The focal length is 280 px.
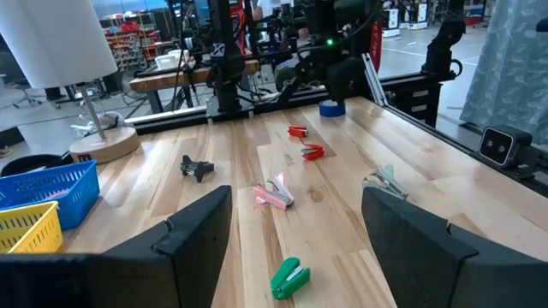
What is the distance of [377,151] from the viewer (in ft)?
1.600

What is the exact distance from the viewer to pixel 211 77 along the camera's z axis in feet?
2.261

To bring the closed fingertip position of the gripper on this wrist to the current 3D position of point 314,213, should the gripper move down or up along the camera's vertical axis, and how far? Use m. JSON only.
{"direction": "down", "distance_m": 0.055}

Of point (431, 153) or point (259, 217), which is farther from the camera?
point (431, 153)

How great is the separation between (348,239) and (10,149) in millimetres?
4706

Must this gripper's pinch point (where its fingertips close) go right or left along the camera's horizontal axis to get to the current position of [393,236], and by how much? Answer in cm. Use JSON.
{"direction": "right", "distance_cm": 2.6}

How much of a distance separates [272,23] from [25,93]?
17.811 feet

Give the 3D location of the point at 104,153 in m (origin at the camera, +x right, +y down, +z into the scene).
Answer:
(-0.367, -0.006, 0.590)

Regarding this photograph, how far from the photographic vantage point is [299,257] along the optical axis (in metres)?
0.298

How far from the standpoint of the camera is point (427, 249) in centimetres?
6.9

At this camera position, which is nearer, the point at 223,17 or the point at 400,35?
the point at 223,17

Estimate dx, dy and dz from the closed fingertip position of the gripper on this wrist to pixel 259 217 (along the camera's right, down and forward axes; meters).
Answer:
(-0.033, 0.062, 0.258)

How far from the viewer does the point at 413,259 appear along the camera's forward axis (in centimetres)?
7.5

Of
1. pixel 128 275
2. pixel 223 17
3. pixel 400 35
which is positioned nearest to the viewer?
pixel 128 275

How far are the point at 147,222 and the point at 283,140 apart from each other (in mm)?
301

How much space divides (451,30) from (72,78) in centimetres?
89.3

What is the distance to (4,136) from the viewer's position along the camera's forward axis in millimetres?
3638

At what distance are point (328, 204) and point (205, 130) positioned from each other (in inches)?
16.96

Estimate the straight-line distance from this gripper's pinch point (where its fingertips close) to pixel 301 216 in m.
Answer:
0.257

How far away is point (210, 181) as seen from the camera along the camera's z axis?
46.9 centimetres

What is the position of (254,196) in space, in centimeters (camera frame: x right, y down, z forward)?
(-3.2, 6.0, 41.3)

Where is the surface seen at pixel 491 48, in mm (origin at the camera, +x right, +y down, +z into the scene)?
(1408, -705, 1787)

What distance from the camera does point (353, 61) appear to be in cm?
50.3

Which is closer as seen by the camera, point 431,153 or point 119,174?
point 431,153

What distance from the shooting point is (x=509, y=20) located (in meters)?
1.629

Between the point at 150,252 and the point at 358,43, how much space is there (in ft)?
2.546

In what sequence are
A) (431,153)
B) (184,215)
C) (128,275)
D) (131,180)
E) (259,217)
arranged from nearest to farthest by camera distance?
(128,275) → (184,215) → (259,217) → (431,153) → (131,180)
